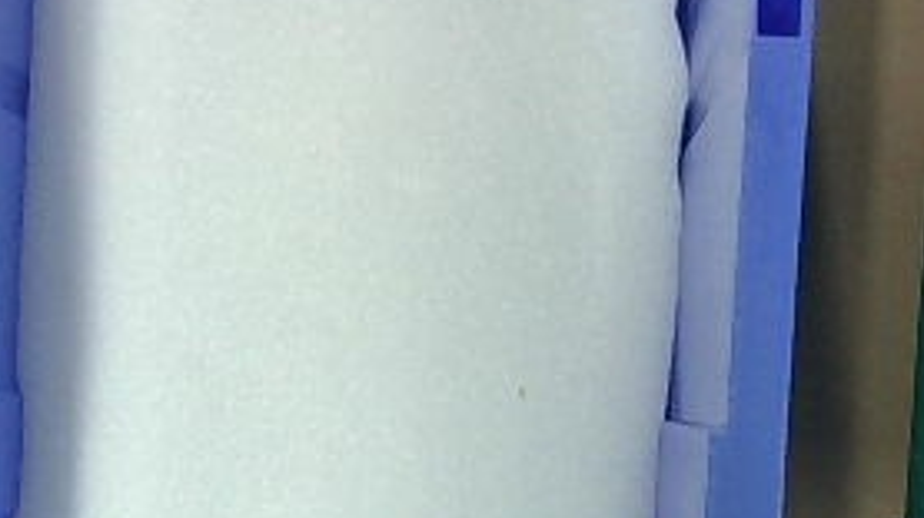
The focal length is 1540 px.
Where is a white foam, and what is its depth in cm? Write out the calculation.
Location: (350, 240)
Opposite edges: (21, 358), (662, 388)
Size in the image = √((662 − 21)² + (388 − 358)²) = 642 px
Actual size ≈ 16.4 cm
Depth = focal length × actual size ÷ size in the image = 1540 × 16.4 ÷ 642 = 39.3 cm
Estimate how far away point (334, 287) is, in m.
0.391
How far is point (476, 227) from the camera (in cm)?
38.9
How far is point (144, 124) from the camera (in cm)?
39.2
